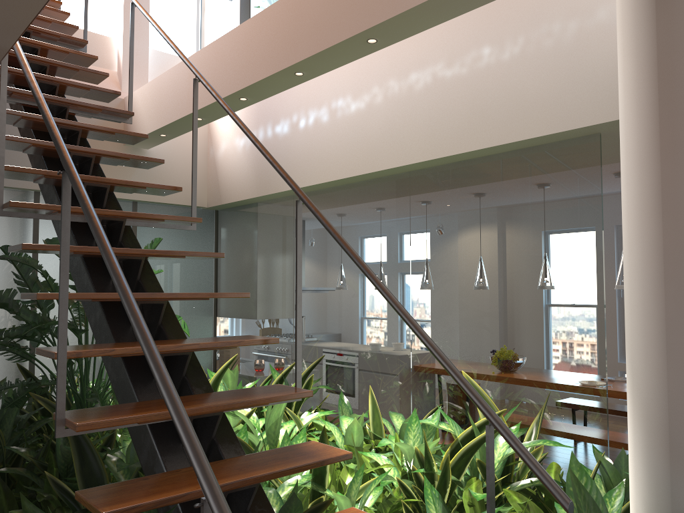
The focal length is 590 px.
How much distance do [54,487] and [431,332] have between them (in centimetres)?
210

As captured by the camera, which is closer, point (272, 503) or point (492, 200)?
point (272, 503)

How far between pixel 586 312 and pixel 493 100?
1.16 meters

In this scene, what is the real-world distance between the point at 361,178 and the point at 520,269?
1.30 meters

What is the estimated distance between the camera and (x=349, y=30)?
278 centimetres

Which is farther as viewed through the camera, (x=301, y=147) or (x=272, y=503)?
(x=301, y=147)

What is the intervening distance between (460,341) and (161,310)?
1.81 metres

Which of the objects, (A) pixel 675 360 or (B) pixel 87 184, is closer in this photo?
(A) pixel 675 360

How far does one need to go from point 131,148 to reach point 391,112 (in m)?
2.39

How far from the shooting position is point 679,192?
163 cm

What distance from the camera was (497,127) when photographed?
304 cm

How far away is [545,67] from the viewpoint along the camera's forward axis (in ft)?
9.34

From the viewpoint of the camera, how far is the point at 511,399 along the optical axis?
10.1ft

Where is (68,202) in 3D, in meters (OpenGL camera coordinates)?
(-0.74, 0.15, -1.60)

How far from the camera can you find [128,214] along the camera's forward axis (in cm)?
243

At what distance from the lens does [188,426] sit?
3.38 feet

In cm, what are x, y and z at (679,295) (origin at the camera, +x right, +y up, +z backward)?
(92, -11, -161)

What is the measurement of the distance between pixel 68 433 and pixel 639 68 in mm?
1896

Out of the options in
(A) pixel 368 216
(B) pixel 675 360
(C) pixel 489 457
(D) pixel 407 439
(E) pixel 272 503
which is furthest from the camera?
(A) pixel 368 216

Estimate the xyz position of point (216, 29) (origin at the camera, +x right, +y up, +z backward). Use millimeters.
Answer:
(-1464, 2651, -6926)

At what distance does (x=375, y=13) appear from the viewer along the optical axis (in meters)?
2.65

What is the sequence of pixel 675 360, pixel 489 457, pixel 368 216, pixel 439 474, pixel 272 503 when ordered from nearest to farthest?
1. pixel 489 457
2. pixel 675 360
3. pixel 272 503
4. pixel 439 474
5. pixel 368 216

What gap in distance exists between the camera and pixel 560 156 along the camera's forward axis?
2.93 m
